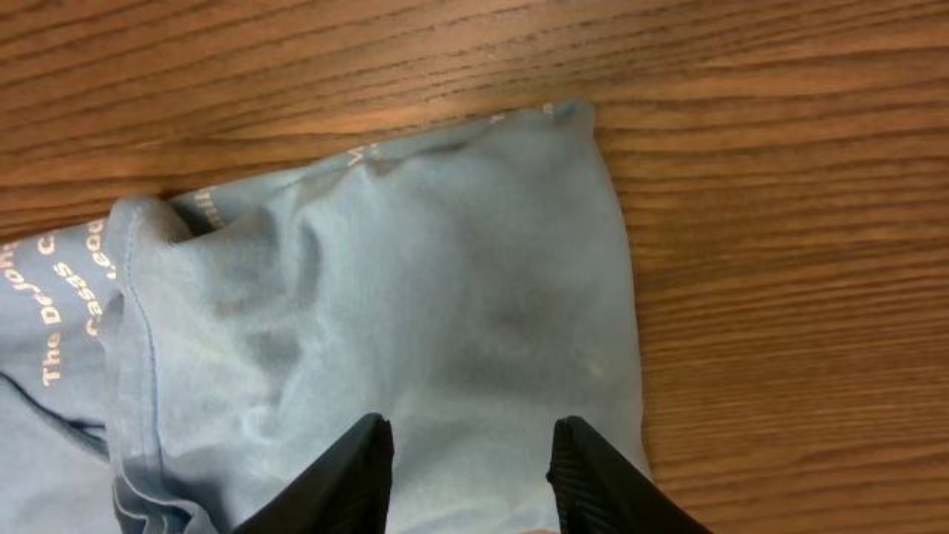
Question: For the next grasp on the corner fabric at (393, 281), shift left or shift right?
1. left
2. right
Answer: 1.

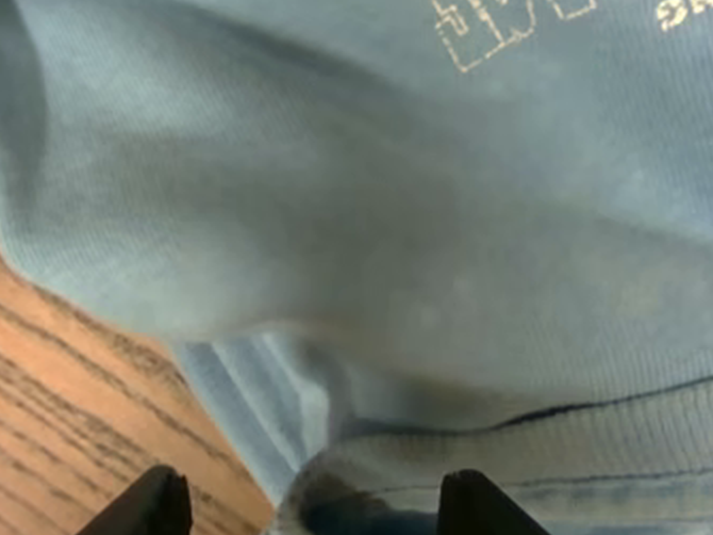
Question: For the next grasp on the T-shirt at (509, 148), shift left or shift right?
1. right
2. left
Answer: 1.

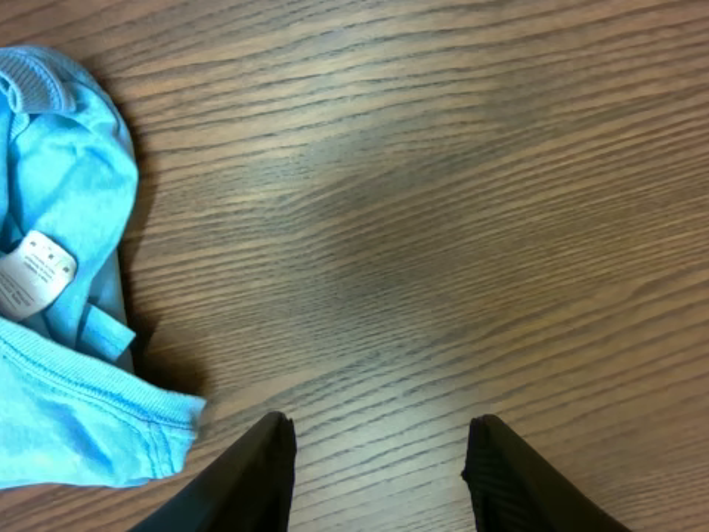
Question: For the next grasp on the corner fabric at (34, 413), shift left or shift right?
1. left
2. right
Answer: 1.

